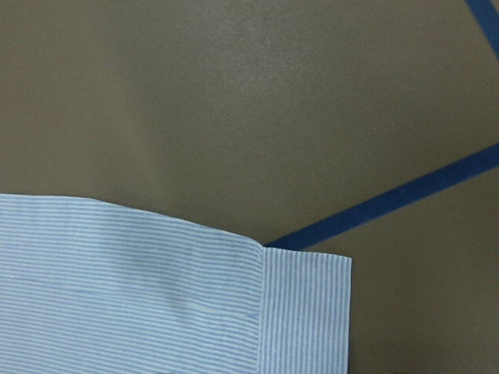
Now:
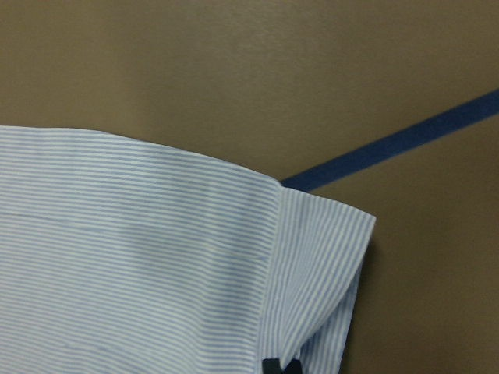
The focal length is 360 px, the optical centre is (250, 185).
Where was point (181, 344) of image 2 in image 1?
out of view
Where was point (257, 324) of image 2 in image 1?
out of view
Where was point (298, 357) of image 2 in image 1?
out of view
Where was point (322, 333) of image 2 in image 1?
out of view
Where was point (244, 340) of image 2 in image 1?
out of view
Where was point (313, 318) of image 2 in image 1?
out of view
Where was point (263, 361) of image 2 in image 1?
out of view
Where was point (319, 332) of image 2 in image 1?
out of view
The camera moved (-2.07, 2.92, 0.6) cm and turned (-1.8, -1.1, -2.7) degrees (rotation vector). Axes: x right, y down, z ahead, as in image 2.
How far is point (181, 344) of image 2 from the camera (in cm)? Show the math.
Match in image 1: out of view, so can't triangulate
Depth ≈ 19.7 cm
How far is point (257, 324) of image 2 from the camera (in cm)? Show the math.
Match in image 1: out of view, so can't triangulate
Depth ≈ 18.8 cm
